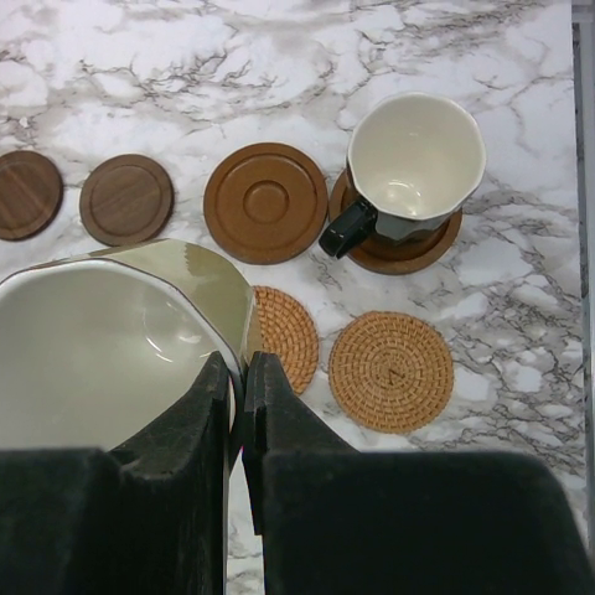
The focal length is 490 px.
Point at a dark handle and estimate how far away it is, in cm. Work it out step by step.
Location: (351, 228)
Endpoints: (326, 250), (373, 207)
Span in pixels = √((373 - 326)² + (250 - 207)²) = 64 px
True span ≈ 4.1 cm
Distance = focal length × true span / span in pixels = 490 × 4.1 / 64 = 31.4 cm
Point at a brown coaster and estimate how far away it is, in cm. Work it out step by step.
Location: (265, 197)
Endpoints: (203, 203), (326, 203)
Span in pixels = 326 - 203 = 123 px
True span ≈ 10.7 cm
Distance = focal length × true span / span in pixels = 490 × 10.7 / 123 = 42.6 cm
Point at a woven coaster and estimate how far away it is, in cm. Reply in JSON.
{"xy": [290, 337], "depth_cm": 40.8}
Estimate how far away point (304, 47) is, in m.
0.46
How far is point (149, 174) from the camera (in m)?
0.45
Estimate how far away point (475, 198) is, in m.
0.41
